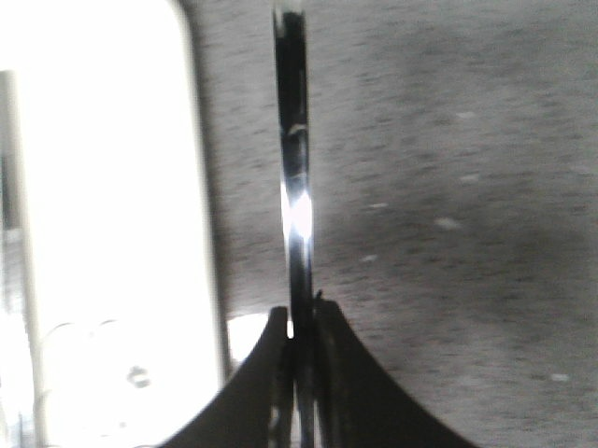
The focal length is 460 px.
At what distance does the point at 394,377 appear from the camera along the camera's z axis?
0.666ft

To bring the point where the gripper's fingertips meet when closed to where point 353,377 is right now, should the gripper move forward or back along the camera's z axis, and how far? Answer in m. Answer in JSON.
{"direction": "back", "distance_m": 0.037}

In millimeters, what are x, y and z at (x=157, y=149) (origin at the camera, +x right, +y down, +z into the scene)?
(-63, -29, 211)

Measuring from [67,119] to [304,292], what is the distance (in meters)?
0.166

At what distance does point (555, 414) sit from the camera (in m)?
0.196

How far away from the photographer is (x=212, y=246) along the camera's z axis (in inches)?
8.25

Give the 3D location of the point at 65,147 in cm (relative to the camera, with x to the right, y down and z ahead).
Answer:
(-10.7, -3.0, 21.5)

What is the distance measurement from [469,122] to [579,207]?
0.191 ft

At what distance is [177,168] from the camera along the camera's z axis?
0.690 ft

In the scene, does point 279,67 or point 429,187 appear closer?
point 279,67

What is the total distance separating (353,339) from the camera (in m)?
0.094

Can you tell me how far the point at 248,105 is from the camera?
210mm

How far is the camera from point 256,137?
0.686 ft

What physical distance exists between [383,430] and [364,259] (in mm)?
142

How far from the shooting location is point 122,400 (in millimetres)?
212

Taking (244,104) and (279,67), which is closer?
(279,67)

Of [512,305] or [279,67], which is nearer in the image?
[279,67]

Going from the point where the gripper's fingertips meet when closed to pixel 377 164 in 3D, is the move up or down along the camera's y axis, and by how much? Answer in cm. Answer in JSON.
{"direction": "up", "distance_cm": 5.4}

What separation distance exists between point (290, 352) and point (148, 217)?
13.8 centimetres

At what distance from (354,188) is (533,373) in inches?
4.30

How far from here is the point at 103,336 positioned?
0.213 m

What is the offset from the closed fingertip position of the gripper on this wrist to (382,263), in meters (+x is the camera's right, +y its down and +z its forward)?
(0.035, -0.010, 0.087)

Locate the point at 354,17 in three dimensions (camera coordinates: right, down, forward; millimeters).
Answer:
(26, -87, 206)

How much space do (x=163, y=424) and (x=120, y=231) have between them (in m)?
0.090

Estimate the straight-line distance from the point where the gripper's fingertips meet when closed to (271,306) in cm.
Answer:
9.3
